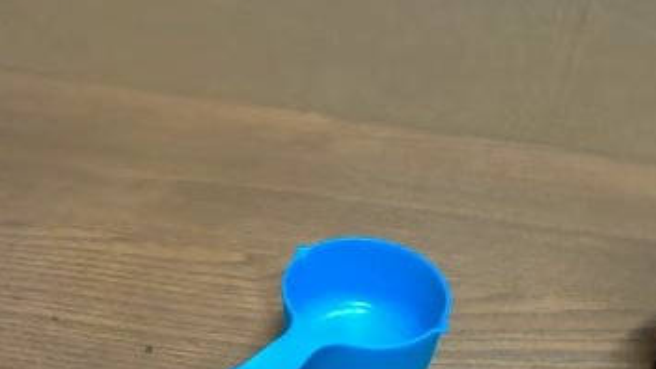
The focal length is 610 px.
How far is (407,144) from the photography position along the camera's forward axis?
1.851 ft

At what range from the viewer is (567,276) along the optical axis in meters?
0.404

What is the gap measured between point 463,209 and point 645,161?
24.5 cm

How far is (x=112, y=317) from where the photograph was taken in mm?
338

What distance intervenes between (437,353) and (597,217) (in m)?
0.227

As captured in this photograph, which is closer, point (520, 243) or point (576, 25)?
point (520, 243)

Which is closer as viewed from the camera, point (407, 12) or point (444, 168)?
point (444, 168)

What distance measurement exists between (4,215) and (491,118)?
0.430 meters

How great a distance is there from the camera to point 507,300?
377 millimetres

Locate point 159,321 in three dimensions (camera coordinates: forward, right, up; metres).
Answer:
(0.338, -0.092, -0.075)

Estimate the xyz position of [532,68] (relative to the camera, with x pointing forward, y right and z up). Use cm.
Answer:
(57.3, 19.7, 11.2)

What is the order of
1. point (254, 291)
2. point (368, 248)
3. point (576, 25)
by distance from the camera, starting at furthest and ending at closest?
point (576, 25)
point (254, 291)
point (368, 248)

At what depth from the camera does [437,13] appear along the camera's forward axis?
562 millimetres

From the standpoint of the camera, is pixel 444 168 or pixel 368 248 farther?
pixel 444 168

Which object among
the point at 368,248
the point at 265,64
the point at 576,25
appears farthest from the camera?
the point at 265,64

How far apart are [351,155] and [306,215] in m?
0.107

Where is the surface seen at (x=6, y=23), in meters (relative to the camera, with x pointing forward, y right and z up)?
(0.618, -0.313, 0.157)

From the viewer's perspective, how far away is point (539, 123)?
0.597 meters

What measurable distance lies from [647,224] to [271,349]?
1.169ft

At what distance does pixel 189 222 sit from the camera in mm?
424

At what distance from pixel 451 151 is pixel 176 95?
278mm

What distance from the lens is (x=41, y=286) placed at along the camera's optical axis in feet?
1.170

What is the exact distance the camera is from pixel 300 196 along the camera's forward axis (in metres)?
0.467
